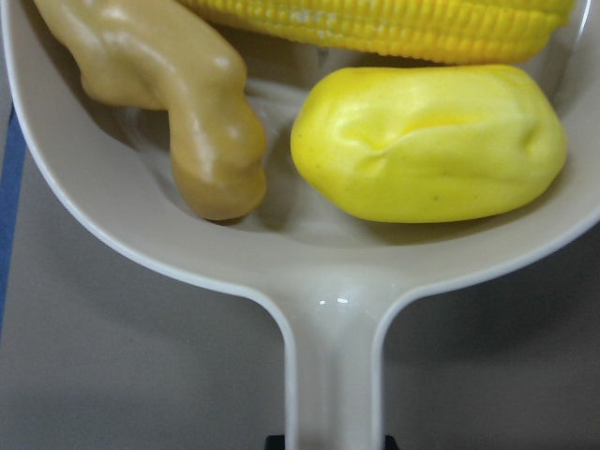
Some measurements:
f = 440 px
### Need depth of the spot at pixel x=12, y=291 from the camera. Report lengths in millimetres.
~207 mm.

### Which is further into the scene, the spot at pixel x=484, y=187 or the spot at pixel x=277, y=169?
The spot at pixel x=277, y=169.

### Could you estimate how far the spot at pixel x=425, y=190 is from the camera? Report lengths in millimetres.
~143 mm.

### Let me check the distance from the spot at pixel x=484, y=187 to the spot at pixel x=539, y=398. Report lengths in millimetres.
~132 mm.

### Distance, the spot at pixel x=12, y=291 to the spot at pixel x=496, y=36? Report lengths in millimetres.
~230 mm.

